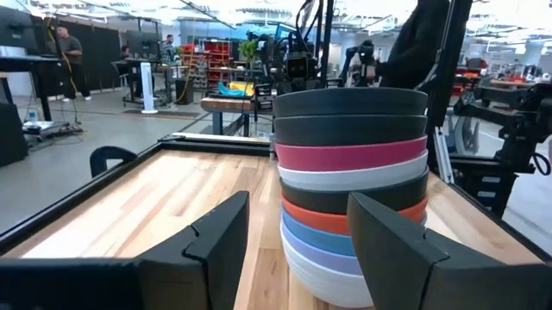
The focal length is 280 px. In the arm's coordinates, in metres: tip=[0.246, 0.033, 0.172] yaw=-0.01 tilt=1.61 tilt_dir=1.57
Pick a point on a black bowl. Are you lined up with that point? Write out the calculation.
Black bowl: pixel (330, 102)
Going straight down, the gripper lands: below the picture
Gap right in the picture ≈ 0.029 m
Gap up in the picture ≈ 0.122 m
Picture right, in the arm's axes = (cos(yaw), sin(yaw)) = (cos(-0.01), sin(-0.01)) = (1.000, -0.010)
Picture up, in the arm's axes = (-sin(yaw), cos(yaw)) = (0.010, 1.000)
Move = gap right × picture right + gap up × picture up = 0.029 × (1.000, -0.010) + 0.122 × (0.010, 1.000) = (0.030, 0.122) m
Goal = tip + move = (0.246, 0.033) + (0.030, 0.122) = (0.276, 0.155) m
Length of the move = √(0.030² + 0.122²) = 0.126 m
Lined up (within 0.02 m)? 0.126 ≥ 0.02, so no
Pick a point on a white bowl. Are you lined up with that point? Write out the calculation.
White bowl: pixel (365, 179)
Going straight down, the gripper lands: below the picture
Gap right in the picture ≈ 0.058 m
Gap up in the picture ≈ 0.103 m
Picture right, in the arm's axes = (cos(yaw), sin(yaw)) = (cos(-0.01), sin(-0.01)) = (1.000, -0.010)
Picture up, in the arm's axes = (-sin(yaw), cos(yaw)) = (0.010, 1.000)
Move = gap right × picture right + gap up × picture up = 0.058 × (1.000, -0.010) + 0.103 × (0.010, 1.000) = (0.059, 0.102) m
Goal = tip + move = (0.246, 0.033) + (0.059, 0.102) = (0.305, 0.135) m
Length of the move = √(0.059² + 0.102²) = 0.118 m
Lined up (within 0.02 m)? 0.118 ≥ 0.02, so no
